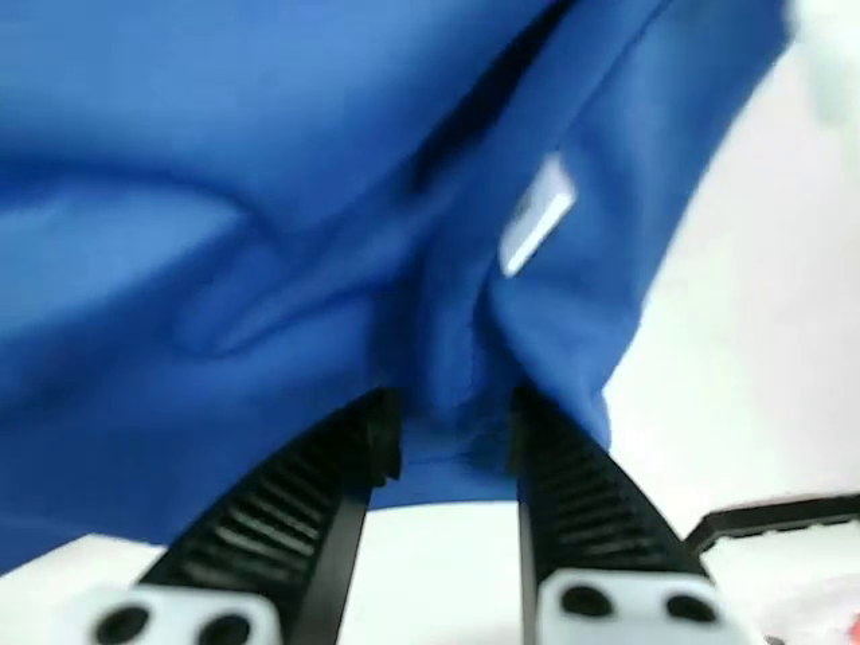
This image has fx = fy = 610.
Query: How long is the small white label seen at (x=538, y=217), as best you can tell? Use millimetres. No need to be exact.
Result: 24 millimetres
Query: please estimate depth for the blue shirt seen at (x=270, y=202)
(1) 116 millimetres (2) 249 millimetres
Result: (1)
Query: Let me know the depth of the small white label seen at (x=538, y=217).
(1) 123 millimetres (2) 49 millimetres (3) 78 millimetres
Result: (1)
